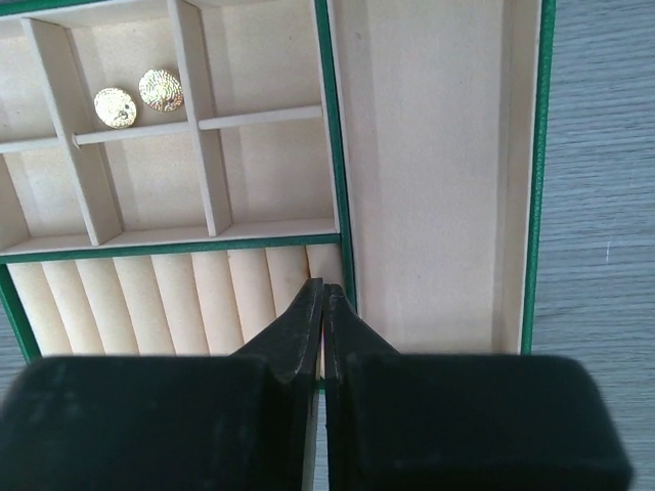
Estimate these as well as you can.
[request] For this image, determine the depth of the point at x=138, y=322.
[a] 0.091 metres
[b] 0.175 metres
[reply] [b] 0.175 metres
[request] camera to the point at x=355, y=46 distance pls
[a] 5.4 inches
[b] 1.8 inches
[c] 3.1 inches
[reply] [a] 5.4 inches
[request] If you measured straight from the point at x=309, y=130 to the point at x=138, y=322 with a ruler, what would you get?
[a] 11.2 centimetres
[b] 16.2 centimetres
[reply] [a] 11.2 centimetres
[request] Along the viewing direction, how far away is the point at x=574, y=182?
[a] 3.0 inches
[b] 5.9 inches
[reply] [b] 5.9 inches
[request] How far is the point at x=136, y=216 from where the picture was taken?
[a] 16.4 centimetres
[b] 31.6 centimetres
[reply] [a] 16.4 centimetres
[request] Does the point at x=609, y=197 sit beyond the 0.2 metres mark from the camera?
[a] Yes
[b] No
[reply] [b] No
